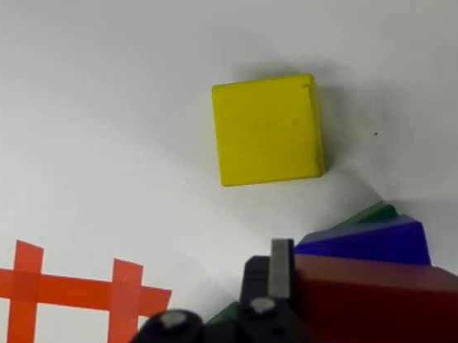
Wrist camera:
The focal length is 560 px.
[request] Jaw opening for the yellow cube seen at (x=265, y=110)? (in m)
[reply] 0.050
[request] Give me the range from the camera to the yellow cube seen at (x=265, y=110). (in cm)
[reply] 26.6
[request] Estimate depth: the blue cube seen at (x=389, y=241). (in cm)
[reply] 21.3
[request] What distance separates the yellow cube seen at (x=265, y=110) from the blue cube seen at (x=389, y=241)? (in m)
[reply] 0.092
